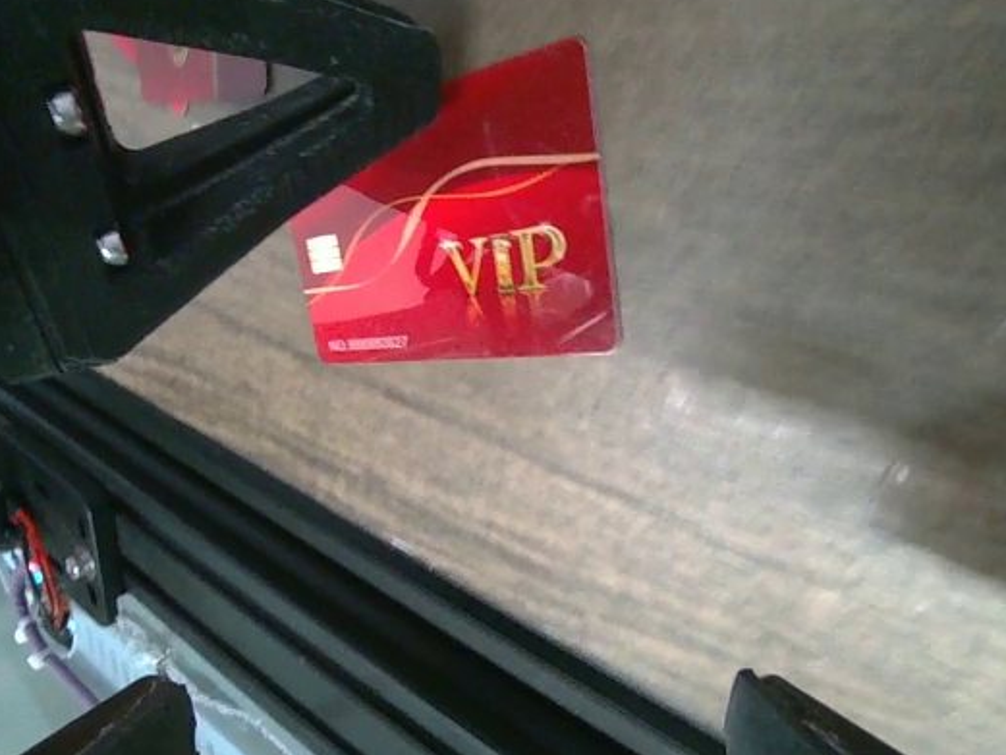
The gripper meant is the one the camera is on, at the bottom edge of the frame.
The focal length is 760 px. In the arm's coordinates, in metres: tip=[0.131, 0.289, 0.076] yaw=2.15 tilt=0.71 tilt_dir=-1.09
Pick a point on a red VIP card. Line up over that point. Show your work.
Red VIP card: pixel (462, 248)
Where the gripper would land: (685, 537)
Error right in the image: about -0.052 m
Error up in the image: about 0.050 m
Image right, in the arm's axes = (cos(yaw), sin(yaw)) = (cos(2.15), sin(2.15)) = (-0.547, 0.837)
Image up, in the arm's axes = (-sin(yaw), cos(yaw)) = (-0.837, -0.547)
Move = error right * image right + error up * image up = -0.052 * (-0.547, 0.837) + 0.050 * (-0.837, -0.547) = (-0.013, -0.071) m
Goal = tip + move = (0.131, 0.289) + (-0.013, -0.071) = (0.118, 0.218) m
Distance to move = sqrt((-0.013)^2 + (-0.071)^2) = 0.072 m
Lined up before the move (within 0.02 m)? 0.072 >= 0.02, so no
